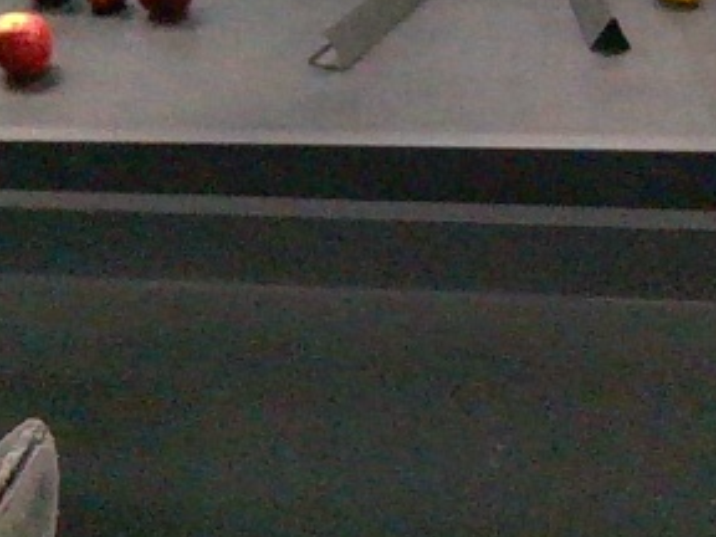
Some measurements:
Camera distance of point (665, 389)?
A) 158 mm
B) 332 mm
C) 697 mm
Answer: C)
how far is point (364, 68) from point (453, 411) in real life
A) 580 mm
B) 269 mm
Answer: A)
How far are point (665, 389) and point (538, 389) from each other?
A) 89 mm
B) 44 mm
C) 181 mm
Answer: A)
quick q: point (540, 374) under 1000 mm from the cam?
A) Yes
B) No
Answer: A)
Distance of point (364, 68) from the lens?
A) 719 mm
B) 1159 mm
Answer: B)
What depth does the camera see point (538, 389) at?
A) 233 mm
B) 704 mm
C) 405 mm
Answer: B)
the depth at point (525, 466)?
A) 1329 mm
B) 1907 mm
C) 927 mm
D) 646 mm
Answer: D)
